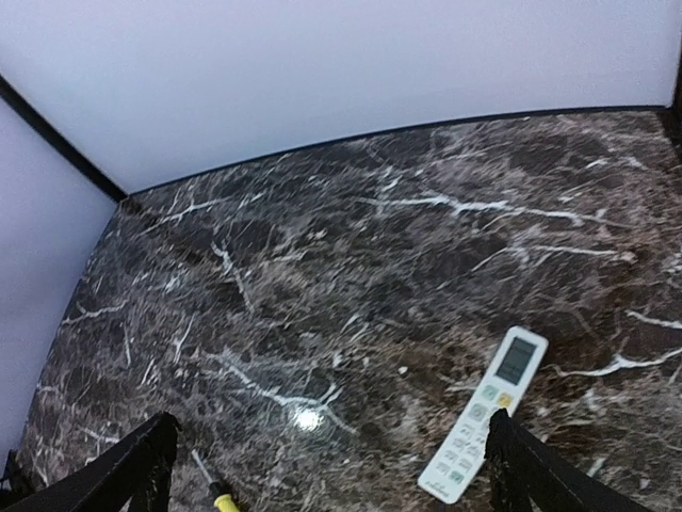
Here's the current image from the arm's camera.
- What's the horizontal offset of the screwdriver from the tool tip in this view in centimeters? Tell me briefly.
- Approximately 11.2 cm left.
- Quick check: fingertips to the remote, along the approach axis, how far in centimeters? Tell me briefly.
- Roughly 8.3 cm.
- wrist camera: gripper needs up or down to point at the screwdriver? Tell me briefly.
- Shift down.
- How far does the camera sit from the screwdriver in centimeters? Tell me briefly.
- Roughly 30.6 cm.
